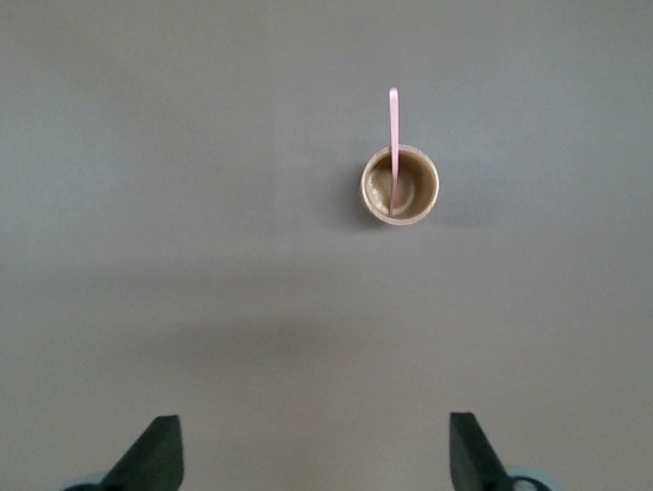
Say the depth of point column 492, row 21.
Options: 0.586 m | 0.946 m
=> 0.586 m
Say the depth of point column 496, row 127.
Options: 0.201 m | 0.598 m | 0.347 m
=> 0.598 m
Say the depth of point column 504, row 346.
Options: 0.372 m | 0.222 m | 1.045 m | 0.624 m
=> 0.624 m
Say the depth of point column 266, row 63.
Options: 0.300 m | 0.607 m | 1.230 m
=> 0.607 m
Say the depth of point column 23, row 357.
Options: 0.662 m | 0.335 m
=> 0.662 m
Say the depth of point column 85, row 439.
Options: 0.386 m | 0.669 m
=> 0.669 m
